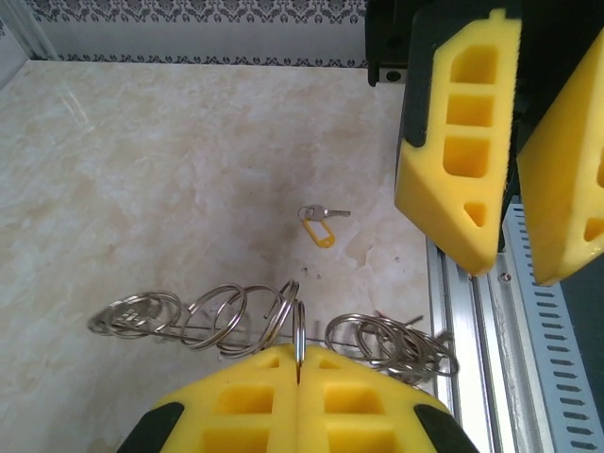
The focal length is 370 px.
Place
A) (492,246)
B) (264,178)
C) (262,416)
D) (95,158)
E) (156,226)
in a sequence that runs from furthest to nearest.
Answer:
(95,158) > (264,178) > (156,226) > (492,246) > (262,416)

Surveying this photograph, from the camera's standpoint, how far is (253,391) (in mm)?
72

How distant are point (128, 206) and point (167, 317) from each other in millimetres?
170

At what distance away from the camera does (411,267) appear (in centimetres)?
39.3

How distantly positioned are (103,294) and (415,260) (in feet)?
1.109

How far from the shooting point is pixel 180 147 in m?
0.525

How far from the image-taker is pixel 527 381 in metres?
0.322

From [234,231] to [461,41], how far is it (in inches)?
14.29

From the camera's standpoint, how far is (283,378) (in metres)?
0.074

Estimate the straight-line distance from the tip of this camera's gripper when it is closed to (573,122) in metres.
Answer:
0.095

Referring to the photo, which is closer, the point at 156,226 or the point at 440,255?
the point at 440,255

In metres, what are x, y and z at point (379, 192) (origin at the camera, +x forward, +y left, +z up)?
(0.455, -0.103, 0.046)

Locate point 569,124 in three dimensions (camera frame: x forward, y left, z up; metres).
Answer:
(0.097, -0.073, 0.028)

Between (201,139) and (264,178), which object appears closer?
(264,178)

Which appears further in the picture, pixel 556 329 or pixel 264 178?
pixel 264 178

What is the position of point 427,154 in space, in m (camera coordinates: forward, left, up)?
(0.095, -0.034, 0.019)

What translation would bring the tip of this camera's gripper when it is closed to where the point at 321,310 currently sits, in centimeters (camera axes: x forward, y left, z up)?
(27.9, -2.5, -4.6)

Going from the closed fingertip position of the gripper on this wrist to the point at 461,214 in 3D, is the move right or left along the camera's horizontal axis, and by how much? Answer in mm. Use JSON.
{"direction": "right", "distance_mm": 41}

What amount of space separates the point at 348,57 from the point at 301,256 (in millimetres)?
438

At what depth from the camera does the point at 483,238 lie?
9.2cm

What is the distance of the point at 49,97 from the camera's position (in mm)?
619

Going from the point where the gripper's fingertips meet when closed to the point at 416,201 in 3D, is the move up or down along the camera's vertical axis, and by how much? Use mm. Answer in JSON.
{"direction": "up", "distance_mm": 42}

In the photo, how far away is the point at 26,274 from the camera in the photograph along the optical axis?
1.374 ft

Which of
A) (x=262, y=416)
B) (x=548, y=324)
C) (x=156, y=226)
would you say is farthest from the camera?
(x=156, y=226)

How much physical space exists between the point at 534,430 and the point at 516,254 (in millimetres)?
171

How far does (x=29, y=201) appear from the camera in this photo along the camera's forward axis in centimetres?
48.3

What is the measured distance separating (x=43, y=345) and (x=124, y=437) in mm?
133
